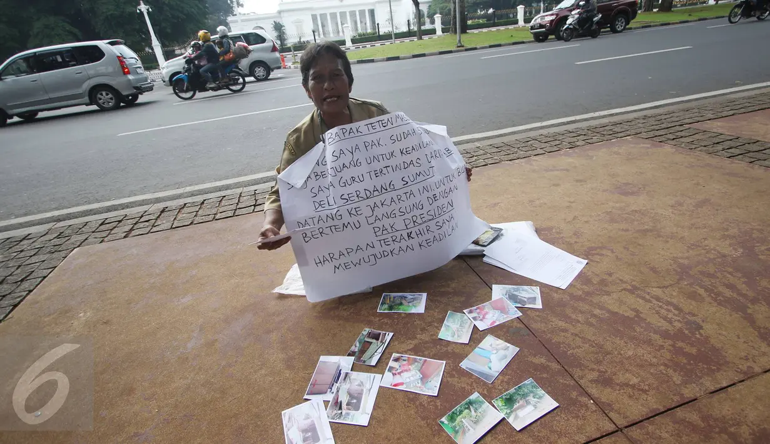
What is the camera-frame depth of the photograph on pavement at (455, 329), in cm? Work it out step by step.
Opposite edges: (442, 323), (472, 331)
Real span across the line of sight ≈ 13.2 cm
Apparent span = √((472 - 442)² + (331 - 323)²) = 31 px
Focal length ≈ 420 px
Distance from the camera = focal length · real span / apparent span = 420 · 13.2 / 31 = 178.8 cm
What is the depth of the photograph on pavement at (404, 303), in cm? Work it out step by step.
Opposite edges: (379, 303), (425, 303)
Real span across the line of sight ≈ 22.4 cm
Apparent span = 425 - 379 = 46 px
Distance from the camera = focal length · real span / apparent span = 420 · 22.4 / 46 = 204.5 cm
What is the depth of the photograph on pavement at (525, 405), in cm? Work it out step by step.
Opposite edges: (504, 417), (545, 391)
Real span across the line of sight ≈ 16.5 cm
Apparent span = √((545 - 504)² + (417 - 391)²) = 49 px
Distance from the camera = focal length · real span / apparent span = 420 · 16.5 / 49 = 141.4 cm
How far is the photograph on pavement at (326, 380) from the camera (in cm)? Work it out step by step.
Opposite edges: (303, 398), (354, 358)
Real span across the line of sight ≈ 25.2 cm
Apparent span = √((354 - 303)² + (398 - 358)²) = 65 px
Distance from the camera = focal length · real span / apparent span = 420 · 25.2 / 65 = 162.8 cm
